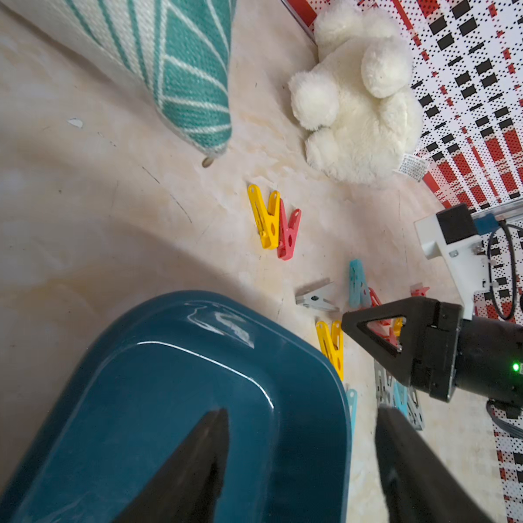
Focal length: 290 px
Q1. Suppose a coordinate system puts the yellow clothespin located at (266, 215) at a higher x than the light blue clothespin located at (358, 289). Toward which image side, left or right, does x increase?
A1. left

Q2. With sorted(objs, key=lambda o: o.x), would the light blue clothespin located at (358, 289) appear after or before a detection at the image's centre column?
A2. after

